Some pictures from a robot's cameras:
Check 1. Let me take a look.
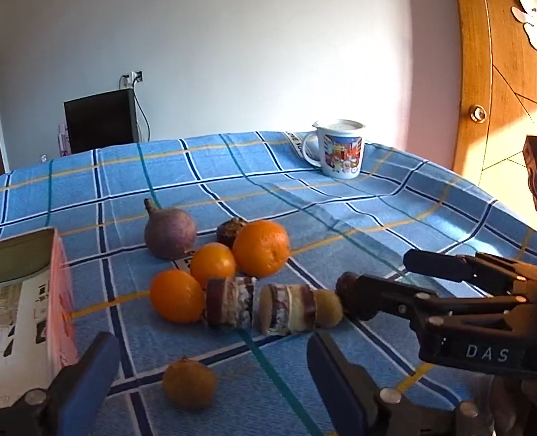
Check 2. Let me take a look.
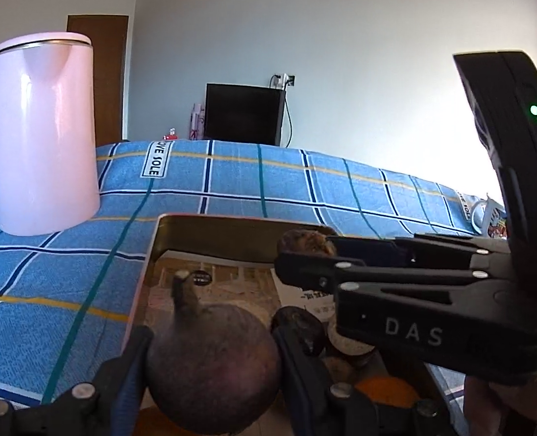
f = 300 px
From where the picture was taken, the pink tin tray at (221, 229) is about 24.6 centimeters away.
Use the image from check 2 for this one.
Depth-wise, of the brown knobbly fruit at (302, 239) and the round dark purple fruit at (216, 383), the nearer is the round dark purple fruit.
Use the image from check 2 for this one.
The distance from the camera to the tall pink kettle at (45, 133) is 22.6 centimeters.
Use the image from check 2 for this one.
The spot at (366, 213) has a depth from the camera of 45.1 centimeters.
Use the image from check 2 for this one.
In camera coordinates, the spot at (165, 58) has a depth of 283.8 centimeters.
